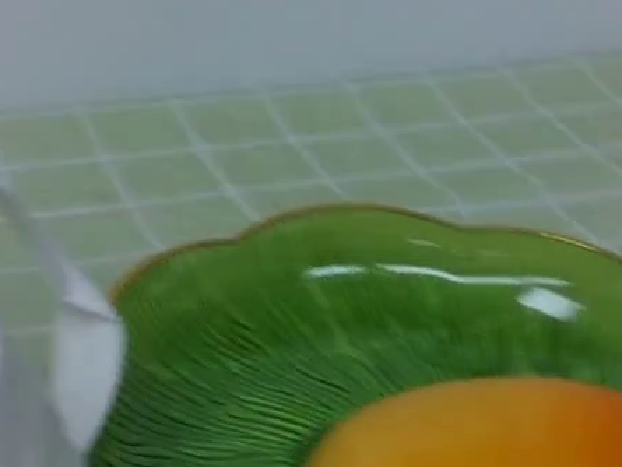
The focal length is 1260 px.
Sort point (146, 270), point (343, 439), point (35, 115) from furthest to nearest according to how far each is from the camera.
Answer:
point (35, 115) → point (146, 270) → point (343, 439)

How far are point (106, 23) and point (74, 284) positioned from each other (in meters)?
0.279

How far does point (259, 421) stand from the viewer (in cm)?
42.2

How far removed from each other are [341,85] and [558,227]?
151 millimetres

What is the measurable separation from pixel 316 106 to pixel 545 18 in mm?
146

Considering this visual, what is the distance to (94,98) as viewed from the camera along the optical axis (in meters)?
0.611

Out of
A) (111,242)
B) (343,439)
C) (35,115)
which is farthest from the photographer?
(35,115)

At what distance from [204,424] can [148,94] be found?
0.824 ft

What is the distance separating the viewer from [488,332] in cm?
47.5

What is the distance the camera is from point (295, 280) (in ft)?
1.523

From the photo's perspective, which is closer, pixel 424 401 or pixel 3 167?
pixel 424 401

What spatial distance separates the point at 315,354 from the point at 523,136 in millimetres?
237

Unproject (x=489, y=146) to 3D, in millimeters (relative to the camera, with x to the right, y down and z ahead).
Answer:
(88, -43, 633)

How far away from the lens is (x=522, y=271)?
1.569 feet

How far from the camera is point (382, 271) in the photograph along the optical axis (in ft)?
1.567

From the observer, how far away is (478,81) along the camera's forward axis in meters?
0.694

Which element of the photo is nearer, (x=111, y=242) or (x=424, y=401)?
(x=424, y=401)

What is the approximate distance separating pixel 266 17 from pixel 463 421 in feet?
1.056

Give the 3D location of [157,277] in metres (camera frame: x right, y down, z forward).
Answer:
(-0.053, 0.015, 0.434)

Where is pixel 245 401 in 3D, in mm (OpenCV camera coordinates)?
(-22, 58, 428)

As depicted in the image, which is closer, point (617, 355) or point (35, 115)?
point (617, 355)

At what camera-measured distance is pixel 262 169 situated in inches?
22.91

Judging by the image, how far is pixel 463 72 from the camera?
0.702 metres
